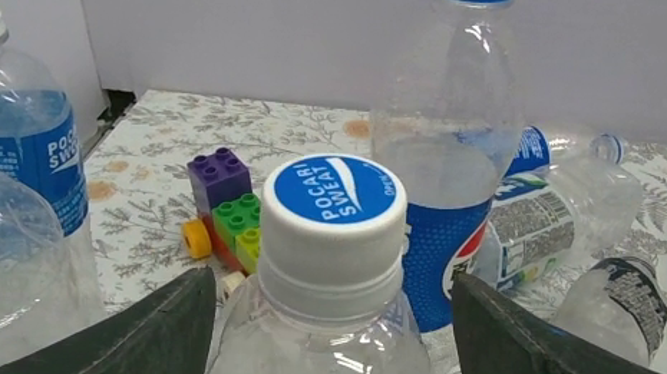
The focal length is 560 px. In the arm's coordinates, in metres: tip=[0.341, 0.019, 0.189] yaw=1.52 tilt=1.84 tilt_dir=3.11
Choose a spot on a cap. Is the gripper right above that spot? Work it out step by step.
Cap: pixel (332, 208)
Where the gripper would land: (333, 285)
Offset right in the picture ≈ -0.002 m
Offset up in the picture ≈ -0.018 m (measured in the arm's xy plane; from this camera angle, the point appears above the landing spot)
Picture right, in the arm's axes = (cos(yaw), sin(yaw)) = (cos(1.52), sin(1.52)) = (0.051, 0.999)
Picture up, in the arm's axes = (-sin(yaw), cos(yaw)) = (-0.999, 0.051)
Move = offset right × picture right + offset up × picture up = -0.002 × (0.051, 0.999) + (-0.018) × (-0.999, 0.051) = (0.018, -0.003) m
New position = tip + move = (0.341, 0.019) + (0.018, -0.003) = (0.359, 0.016) m
Distance to move = √(0.018² + (-0.003)²) = 0.018 m
Lined up (within 0.02 m)? 0.018 < 0.02, so yes
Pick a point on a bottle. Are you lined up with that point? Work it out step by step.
Bottle: pixel (16, 111)
Where the gripper would land: (333, 285)
Offset right in the picture ≈ -0.136 m
Offset up in the picture ≈ 0.106 m
Picture right, in the arm's axes = (cos(yaw), sin(yaw)) = (cos(1.52), sin(1.52)) = (0.051, 0.999)
Picture up, in the arm's axes = (-sin(yaw), cos(yaw)) = (-0.999, 0.051)
Move = offset right × picture right + offset up × picture up = -0.136 × (0.051, 0.999) + 0.106 × (-0.999, 0.051) = (-0.113, -0.130) m
New position = tip + move = (0.341, 0.019) + (-0.113, -0.130) = (0.228, -0.111) m
Distance to move = √((-0.113)² + (-0.130)²) = 0.172 m
Lined up (within 0.02 m)? 0.172 ≥ 0.02, so no
